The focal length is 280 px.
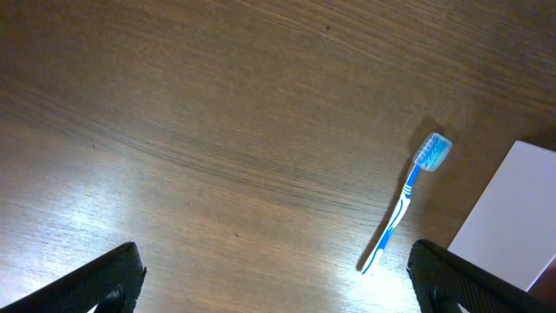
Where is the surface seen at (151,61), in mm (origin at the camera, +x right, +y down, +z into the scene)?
(-123, -92, 270)

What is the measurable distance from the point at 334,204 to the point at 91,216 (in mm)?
283

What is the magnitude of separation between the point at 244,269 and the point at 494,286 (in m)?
0.318

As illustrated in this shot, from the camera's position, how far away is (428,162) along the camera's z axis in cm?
28.2

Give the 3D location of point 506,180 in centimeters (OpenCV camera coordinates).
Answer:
(22.9, 2.4, 28.1)

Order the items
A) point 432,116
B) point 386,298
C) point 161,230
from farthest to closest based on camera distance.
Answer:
point 386,298
point 161,230
point 432,116

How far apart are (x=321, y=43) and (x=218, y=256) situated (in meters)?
0.263

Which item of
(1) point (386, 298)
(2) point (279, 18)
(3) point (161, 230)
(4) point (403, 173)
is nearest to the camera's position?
(2) point (279, 18)

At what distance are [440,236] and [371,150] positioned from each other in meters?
0.138

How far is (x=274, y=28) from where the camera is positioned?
0.258 m

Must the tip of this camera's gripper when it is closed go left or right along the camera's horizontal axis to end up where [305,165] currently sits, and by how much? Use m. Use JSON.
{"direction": "right", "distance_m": 0.029}

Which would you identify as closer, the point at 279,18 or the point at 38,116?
the point at 279,18

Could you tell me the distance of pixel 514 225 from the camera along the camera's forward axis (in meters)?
0.259

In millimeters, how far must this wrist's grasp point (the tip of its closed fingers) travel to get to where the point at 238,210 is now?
231

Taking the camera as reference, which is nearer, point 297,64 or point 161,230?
point 297,64

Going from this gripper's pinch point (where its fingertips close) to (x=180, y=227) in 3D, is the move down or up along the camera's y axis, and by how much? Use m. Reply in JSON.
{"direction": "down", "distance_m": 0.049}

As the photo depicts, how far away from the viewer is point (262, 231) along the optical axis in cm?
32.8

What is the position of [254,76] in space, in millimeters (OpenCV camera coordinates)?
(-23, -78, 272)

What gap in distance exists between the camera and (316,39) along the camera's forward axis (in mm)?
260

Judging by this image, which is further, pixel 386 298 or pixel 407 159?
pixel 386 298

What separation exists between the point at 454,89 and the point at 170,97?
279 millimetres

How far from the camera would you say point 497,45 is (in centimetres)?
25.7

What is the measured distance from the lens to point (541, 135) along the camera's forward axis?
283mm

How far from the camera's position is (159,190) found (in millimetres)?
314

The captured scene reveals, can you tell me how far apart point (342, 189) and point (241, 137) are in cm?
12.2

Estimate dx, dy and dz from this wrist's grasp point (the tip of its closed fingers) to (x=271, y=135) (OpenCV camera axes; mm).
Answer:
(-7, -56, 195)

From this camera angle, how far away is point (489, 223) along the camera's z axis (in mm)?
284
